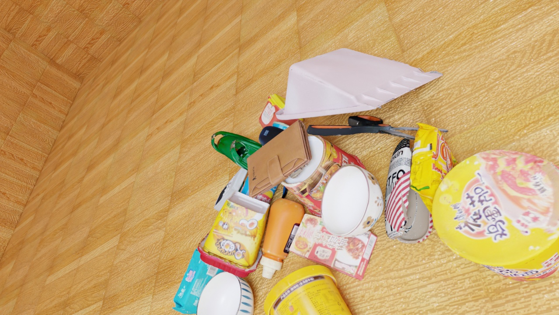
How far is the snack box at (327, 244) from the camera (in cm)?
68.2
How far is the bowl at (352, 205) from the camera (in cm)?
63.2
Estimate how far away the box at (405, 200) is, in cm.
61.8
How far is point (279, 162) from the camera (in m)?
0.696
